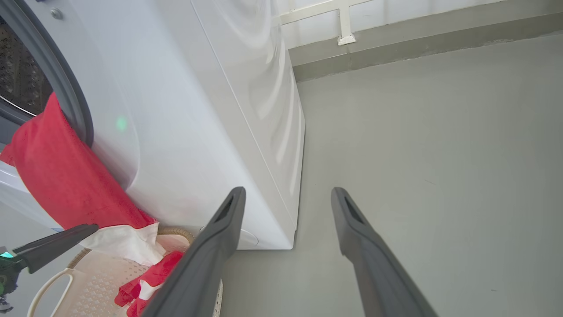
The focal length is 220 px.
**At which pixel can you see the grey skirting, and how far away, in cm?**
(417,46), 77.3 cm

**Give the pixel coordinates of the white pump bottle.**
No white pump bottle in view, so I can't say.

